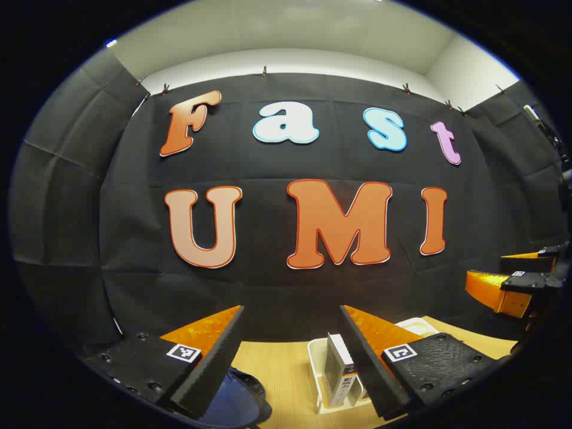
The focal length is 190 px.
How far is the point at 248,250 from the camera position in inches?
24.11

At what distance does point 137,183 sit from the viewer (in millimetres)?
597

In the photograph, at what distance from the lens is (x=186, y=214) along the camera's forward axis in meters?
0.626

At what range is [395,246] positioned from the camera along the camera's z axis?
606 millimetres

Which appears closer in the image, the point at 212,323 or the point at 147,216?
the point at 212,323

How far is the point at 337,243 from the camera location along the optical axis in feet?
1.967

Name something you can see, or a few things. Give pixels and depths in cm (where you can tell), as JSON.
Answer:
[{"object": "white bookshelf rack", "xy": [316, 355], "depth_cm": 37.4}, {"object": "upright book", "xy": [341, 372]}, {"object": "blue schoolbag", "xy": [235, 403]}, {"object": "wooden table", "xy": [279, 363]}]

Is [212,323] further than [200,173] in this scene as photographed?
No

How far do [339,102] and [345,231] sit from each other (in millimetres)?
614

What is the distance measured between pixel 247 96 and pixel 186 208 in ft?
1.928

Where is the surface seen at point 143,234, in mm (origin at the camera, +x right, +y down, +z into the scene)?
(-569, 85, 600)

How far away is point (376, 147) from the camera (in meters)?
0.639

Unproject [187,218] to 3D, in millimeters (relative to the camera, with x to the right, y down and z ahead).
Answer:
(-358, 17, 626)

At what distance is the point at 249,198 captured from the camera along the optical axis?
622 mm

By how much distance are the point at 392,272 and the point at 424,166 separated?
52.0 centimetres

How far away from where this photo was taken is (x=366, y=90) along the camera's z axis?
26.40 inches

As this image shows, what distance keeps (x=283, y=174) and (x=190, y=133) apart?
44.6 centimetres
